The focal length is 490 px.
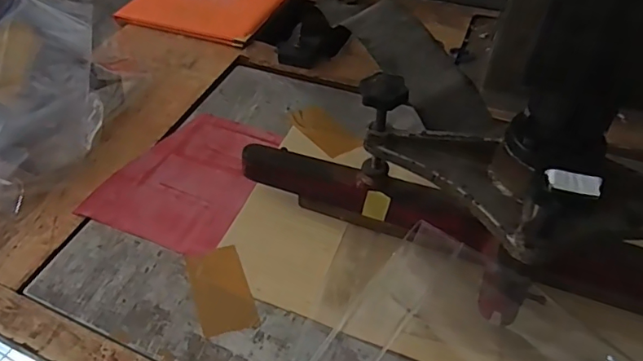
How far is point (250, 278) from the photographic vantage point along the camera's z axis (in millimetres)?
435

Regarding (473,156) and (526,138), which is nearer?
(526,138)

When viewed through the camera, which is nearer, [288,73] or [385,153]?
[385,153]

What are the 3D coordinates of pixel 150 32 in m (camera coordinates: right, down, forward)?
(-0.271, -0.235, 0.738)

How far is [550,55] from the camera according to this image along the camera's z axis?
284mm

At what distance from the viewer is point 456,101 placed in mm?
430

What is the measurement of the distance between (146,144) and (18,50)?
0.621 ft

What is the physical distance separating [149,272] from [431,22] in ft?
1.86

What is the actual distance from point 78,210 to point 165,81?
9.37 inches

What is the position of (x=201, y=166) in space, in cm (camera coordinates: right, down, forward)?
(-13.4, -1.6, 53.3)

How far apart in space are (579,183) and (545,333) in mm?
169

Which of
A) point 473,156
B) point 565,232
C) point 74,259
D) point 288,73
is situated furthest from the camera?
point 288,73

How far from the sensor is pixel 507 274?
355mm

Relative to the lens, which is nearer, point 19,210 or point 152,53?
point 19,210

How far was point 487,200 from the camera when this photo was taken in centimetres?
35.3

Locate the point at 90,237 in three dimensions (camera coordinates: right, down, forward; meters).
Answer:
(-0.227, 0.056, 0.461)

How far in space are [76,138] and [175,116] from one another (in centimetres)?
12.7

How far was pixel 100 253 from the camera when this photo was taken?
44.9 cm

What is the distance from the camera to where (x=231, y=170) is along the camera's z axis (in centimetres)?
53.0

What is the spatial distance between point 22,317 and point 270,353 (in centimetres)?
22.1

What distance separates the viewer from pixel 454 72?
0.44 metres

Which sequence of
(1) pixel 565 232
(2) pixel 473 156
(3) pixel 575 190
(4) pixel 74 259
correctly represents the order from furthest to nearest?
(4) pixel 74 259 → (2) pixel 473 156 → (1) pixel 565 232 → (3) pixel 575 190

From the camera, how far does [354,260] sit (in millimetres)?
445
